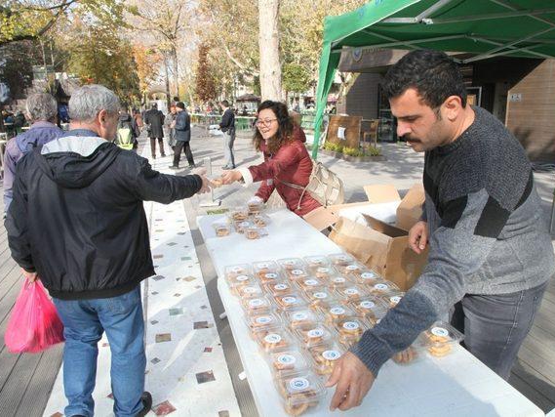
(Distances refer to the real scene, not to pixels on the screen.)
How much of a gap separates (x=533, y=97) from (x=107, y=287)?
12710 mm

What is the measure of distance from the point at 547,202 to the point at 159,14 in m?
25.4

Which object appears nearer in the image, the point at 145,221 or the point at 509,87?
the point at 145,221

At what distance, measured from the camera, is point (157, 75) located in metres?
45.1

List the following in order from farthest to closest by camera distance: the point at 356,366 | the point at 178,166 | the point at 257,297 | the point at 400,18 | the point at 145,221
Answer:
the point at 178,166, the point at 400,18, the point at 145,221, the point at 257,297, the point at 356,366

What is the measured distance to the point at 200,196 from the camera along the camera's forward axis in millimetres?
7926

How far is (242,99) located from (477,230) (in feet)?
126

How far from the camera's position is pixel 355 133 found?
500 inches

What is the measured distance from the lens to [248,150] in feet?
50.3

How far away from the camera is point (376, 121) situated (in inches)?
521

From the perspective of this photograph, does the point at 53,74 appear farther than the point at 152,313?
Yes

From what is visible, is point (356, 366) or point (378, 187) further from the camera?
point (378, 187)

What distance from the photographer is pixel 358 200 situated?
24.0 feet

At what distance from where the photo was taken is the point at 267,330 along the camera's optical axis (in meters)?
1.50

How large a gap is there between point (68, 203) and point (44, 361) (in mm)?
1820

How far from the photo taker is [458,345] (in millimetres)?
1466

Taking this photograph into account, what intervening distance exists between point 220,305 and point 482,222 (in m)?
2.89

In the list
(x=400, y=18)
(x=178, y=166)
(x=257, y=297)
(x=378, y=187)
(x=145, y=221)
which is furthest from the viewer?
(x=178, y=166)

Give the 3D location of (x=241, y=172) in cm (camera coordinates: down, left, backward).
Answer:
(-28, 28, -310)

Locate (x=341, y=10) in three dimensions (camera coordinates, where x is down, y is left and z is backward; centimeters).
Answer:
(-807, -262, -1625)

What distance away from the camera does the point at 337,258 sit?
2179 millimetres

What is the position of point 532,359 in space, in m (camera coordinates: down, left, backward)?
(1.04, -1.75, -2.78)

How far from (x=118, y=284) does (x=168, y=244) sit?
140 inches
